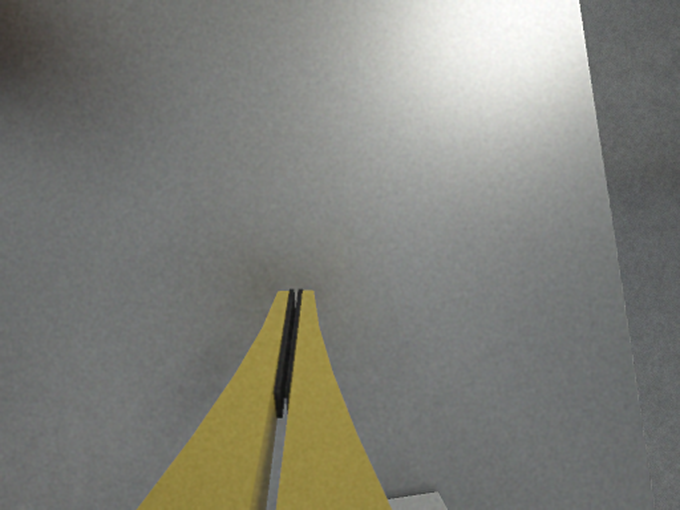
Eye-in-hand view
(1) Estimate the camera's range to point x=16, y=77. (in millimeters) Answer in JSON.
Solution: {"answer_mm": 118}
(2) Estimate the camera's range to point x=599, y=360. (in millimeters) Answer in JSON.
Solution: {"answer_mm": 151}
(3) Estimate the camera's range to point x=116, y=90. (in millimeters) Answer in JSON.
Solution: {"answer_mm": 122}
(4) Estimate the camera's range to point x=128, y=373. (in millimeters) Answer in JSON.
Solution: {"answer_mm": 130}
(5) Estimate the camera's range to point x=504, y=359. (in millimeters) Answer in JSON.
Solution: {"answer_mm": 146}
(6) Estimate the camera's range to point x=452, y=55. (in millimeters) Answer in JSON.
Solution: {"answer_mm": 133}
